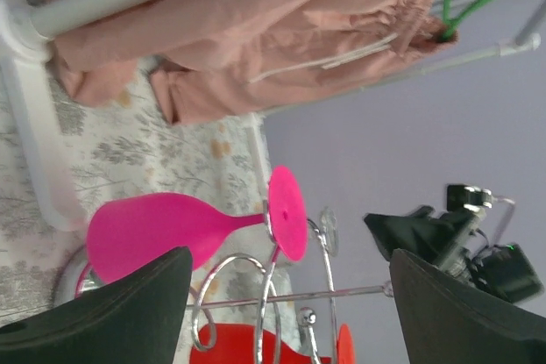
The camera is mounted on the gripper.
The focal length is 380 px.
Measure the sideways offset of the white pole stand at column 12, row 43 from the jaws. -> Left by 248 mm.
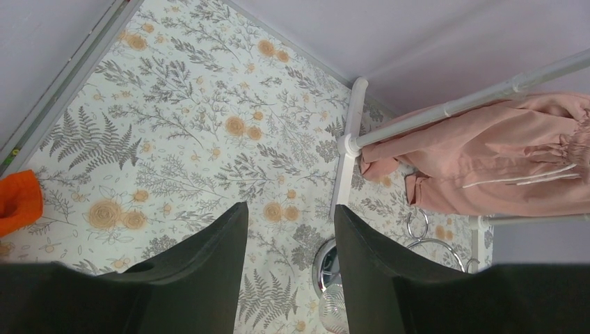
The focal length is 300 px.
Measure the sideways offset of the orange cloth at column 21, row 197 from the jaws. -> Left by 365 mm.
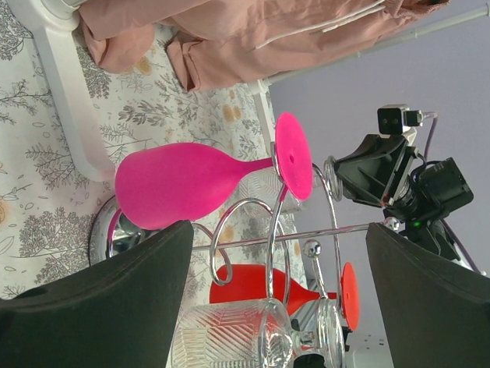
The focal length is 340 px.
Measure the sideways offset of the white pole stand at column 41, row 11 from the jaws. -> Left by 235 mm.
